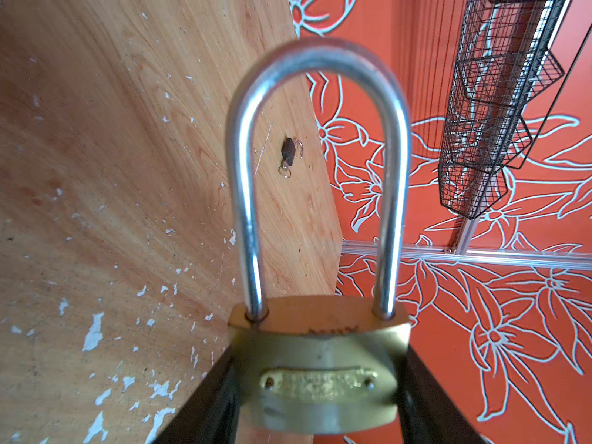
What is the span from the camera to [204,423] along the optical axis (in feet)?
0.220

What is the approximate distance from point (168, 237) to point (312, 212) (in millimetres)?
371

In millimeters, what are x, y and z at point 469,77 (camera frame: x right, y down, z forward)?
(314, -244, 415)

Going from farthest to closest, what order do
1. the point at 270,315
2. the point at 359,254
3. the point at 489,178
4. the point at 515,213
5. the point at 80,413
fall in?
the point at 359,254
the point at 515,213
the point at 489,178
the point at 80,413
the point at 270,315

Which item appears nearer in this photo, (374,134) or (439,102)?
(439,102)

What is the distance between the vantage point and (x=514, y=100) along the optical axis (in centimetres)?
40.0

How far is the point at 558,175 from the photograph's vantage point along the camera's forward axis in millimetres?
518

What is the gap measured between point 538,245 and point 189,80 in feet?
3.199

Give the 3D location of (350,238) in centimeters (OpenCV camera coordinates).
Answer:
(20.6, 5.5, 91.3)

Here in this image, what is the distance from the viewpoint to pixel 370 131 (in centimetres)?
57.1

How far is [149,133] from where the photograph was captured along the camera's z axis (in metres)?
0.188

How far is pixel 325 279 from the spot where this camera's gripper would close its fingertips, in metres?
0.584

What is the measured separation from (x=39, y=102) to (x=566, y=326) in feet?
3.400

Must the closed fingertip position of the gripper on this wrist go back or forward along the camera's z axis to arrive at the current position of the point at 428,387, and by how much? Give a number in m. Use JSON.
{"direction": "back", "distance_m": 0.029}

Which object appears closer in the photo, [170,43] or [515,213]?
[170,43]

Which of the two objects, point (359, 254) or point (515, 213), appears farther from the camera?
point (359, 254)

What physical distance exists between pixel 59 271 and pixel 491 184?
2.471 feet

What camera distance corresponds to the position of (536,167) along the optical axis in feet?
1.694

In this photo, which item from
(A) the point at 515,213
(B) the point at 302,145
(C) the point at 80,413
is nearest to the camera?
(C) the point at 80,413

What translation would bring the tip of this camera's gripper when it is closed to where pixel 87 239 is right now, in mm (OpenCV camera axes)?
(-127, -38, 60)

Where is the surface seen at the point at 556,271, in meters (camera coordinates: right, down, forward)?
(0.794, 0.140, 0.697)

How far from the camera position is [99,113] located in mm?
158

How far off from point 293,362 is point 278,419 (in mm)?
24

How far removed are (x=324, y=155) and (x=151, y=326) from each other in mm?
550

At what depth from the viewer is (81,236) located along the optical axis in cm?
15.3

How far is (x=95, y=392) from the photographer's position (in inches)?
6.43

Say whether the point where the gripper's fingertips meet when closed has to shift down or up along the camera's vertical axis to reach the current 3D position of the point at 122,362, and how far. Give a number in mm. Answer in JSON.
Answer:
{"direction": "down", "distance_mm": 39}
